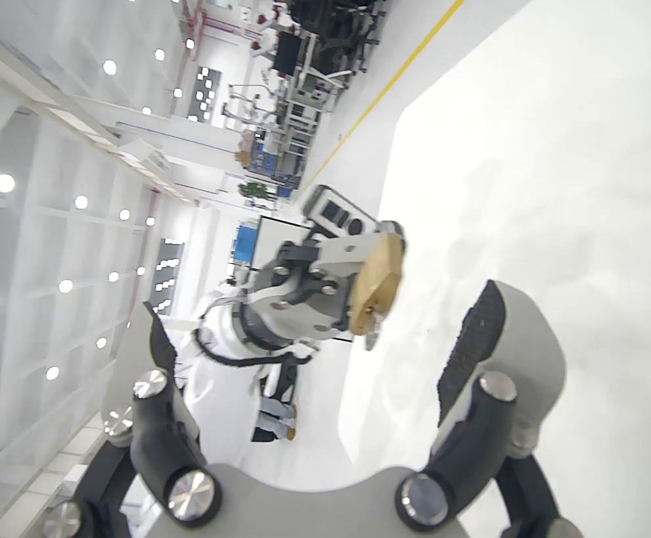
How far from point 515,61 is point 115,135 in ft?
18.310

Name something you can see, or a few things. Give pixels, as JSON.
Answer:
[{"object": "lock", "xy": [376, 273]}, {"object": "key", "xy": [372, 332]}]

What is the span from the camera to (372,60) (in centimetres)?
377.6

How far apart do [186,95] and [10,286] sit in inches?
188.19

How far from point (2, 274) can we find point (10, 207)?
2.424ft

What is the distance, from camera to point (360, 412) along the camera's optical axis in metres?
0.502

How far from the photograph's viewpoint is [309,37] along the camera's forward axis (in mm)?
4433

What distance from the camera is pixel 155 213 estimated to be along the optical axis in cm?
610.2

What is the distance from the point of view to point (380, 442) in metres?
0.421

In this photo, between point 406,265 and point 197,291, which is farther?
point 197,291

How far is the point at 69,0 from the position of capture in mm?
3144

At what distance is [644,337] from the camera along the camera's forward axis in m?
0.171

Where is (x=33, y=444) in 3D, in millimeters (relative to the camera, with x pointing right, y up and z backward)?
(-3992, -2404, -3650)

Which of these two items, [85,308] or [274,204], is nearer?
[85,308]

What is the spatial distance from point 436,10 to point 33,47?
388.5 centimetres

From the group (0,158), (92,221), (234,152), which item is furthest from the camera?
(234,152)

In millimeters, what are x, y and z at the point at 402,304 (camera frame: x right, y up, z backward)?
(112, -49, -445)

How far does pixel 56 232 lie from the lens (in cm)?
377.3
